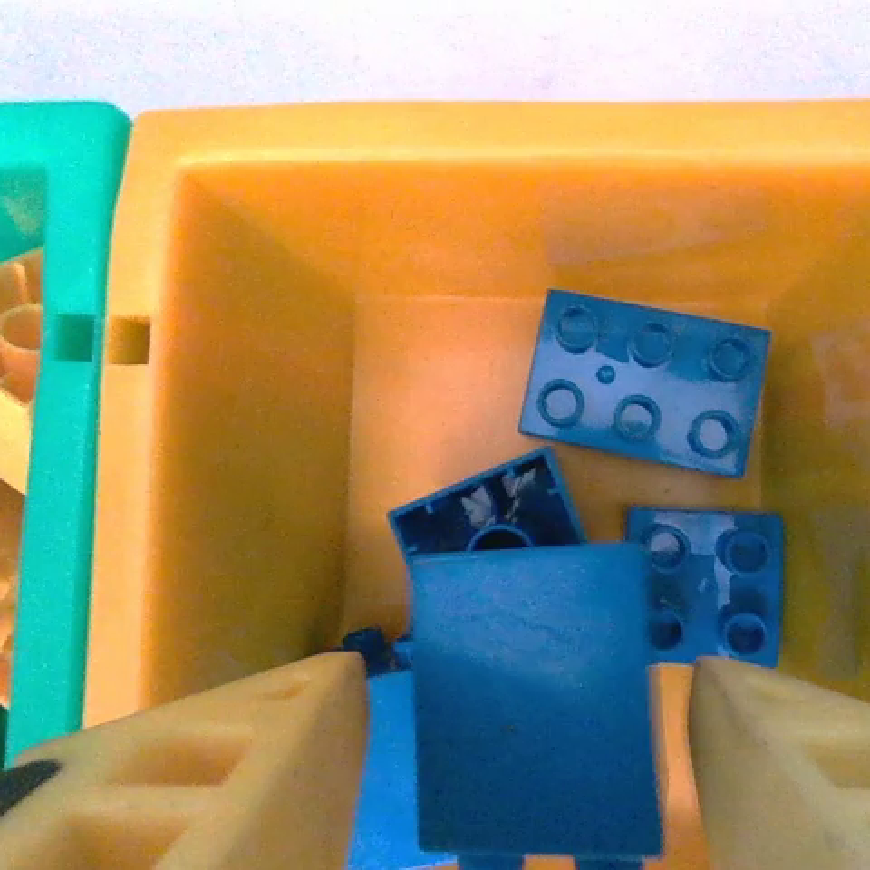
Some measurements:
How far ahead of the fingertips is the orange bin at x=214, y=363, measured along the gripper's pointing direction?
0.035 m
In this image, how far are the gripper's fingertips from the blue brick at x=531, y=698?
0.007 m
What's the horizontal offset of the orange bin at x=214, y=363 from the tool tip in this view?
Left: 0.049 m
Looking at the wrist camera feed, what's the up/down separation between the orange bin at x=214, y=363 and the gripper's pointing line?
Up: 0.033 m
